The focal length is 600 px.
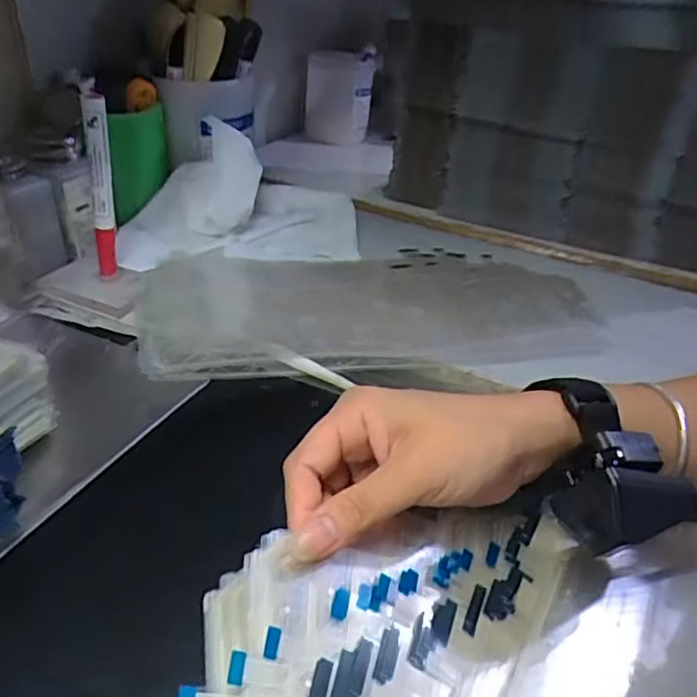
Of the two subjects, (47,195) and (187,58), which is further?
(187,58)

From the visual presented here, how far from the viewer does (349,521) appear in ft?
0.782

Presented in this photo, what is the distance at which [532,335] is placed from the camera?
49.5 cm

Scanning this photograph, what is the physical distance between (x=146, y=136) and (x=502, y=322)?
0.363 meters

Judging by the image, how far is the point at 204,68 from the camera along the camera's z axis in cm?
57.3

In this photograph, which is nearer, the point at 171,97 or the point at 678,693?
the point at 678,693

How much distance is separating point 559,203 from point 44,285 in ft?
1.680

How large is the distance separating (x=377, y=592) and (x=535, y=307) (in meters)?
0.353

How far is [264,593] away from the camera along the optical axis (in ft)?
0.739

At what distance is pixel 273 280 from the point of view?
534 mm

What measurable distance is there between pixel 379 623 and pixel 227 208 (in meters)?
0.449

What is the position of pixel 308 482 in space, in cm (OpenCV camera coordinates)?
(-1.7, 5.7, 25.6)

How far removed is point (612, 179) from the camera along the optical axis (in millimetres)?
578

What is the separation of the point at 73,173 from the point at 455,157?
1.286 feet

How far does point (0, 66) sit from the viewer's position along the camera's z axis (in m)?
0.481

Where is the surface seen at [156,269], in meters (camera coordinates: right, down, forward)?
(-0.167, -0.069, 0.522)

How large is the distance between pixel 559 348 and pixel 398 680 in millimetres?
326

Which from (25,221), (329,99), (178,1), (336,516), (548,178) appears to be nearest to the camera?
(336,516)

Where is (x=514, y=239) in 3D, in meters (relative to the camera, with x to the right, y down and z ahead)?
(0.181, -0.118, 0.652)

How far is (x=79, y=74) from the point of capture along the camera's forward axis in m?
0.534

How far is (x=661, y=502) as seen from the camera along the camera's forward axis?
0.833ft

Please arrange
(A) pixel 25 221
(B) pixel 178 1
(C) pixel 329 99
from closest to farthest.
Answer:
(A) pixel 25 221
(B) pixel 178 1
(C) pixel 329 99

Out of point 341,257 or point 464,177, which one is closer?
point 341,257
